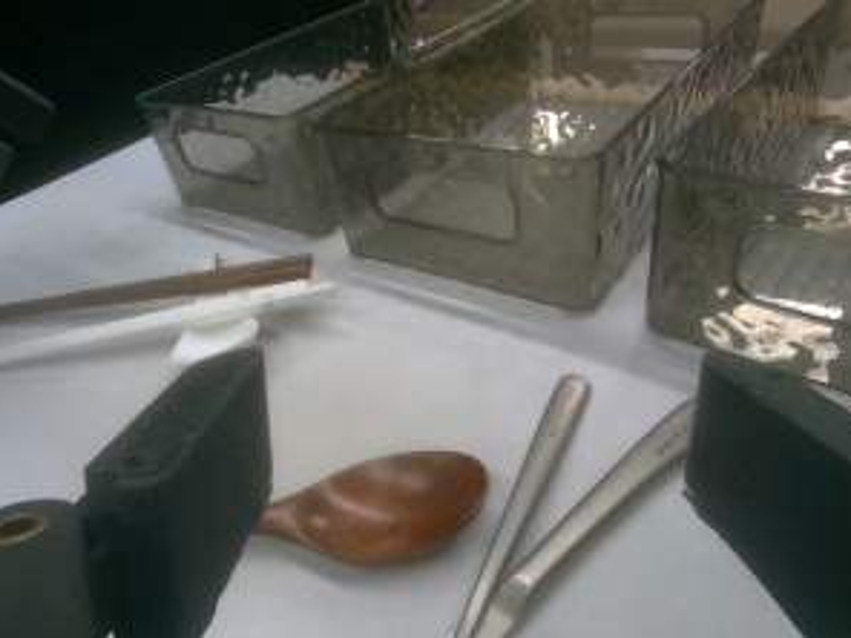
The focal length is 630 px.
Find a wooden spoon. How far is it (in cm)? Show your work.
Pixel: (386, 510)
Edge pixels: (365, 462), (381, 562)
Size in the image = √((381 − 365)² + (562 − 462)²) = 101 px
True size ≈ 3.3 cm
Depth = focal length × true size ÷ size in the image = 630 × 3.3 ÷ 101 = 20.6 cm
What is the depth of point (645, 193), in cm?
29.3
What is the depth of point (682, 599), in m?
0.181
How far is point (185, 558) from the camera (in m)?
0.070
